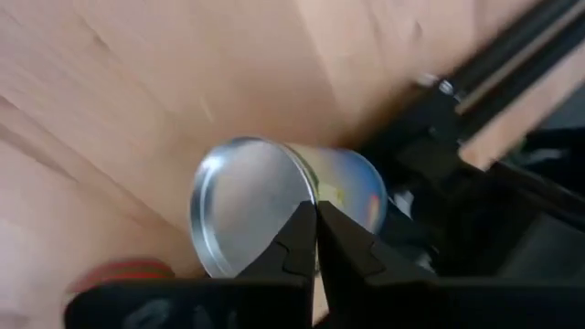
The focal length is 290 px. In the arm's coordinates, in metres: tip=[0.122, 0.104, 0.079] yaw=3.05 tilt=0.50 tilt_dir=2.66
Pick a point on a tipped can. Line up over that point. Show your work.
Tipped can: pixel (266, 215)
Where the gripper would land: (294, 184)
Error right in the image ≈ -0.012 m
Error up in the image ≈ -0.014 m
Image right, in the arm's axes = (cos(yaw), sin(yaw)) = (cos(3.05), sin(3.05)) = (-0.996, 0.091)
Image up, in the arm's axes = (-sin(yaw), cos(yaw)) = (-0.091, -0.996)
Move = error right × image right + error up × image up = -0.012 × (-0.996, 0.091) + (-0.014) × (-0.091, -0.996) = (0.013, 0.013) m
Goal = tip + move = (0.122, 0.104) + (0.013, 0.013) = (0.135, 0.117) m
Length of the move = √(0.013² + 0.013²) = 0.018 m
Lined up already (within 0.02 m)? 0.018 < 0.02, so yes
